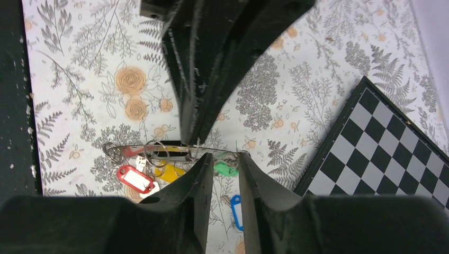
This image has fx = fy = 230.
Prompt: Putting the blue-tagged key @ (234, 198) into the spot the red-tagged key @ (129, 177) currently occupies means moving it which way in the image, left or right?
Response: left

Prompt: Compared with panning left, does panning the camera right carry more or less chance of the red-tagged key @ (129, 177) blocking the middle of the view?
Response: less

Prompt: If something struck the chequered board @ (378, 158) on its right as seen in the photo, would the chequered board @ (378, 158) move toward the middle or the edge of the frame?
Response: the middle

